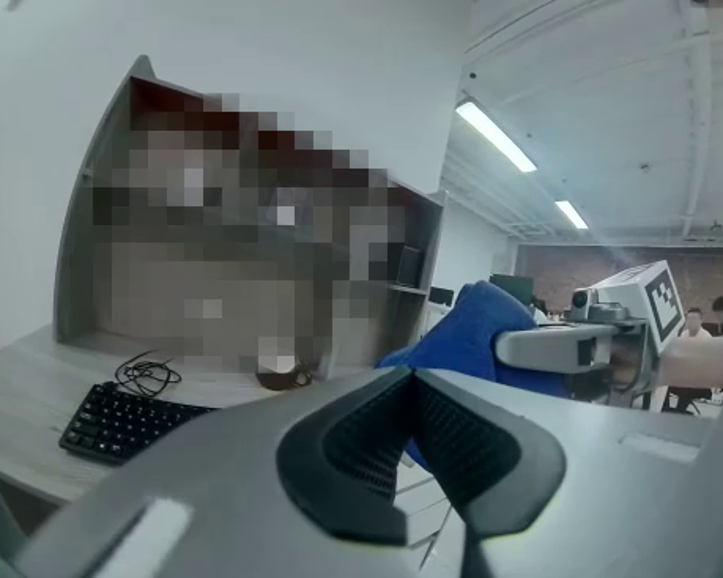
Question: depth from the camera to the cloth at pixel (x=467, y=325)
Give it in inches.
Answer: 6.8 inches

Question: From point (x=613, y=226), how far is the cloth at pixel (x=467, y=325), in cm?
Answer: 535.0 centimeters

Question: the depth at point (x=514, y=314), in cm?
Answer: 16.8 centimeters

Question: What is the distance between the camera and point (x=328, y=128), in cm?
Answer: 63.5 centimeters

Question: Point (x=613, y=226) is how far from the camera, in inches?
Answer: 109.6 inches

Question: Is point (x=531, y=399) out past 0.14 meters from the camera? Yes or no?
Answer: No

